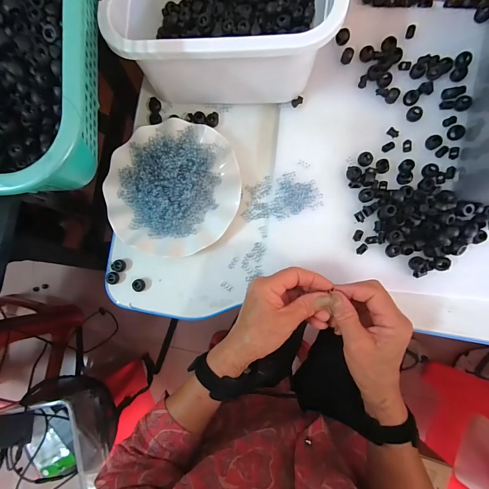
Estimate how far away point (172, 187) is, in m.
0.377
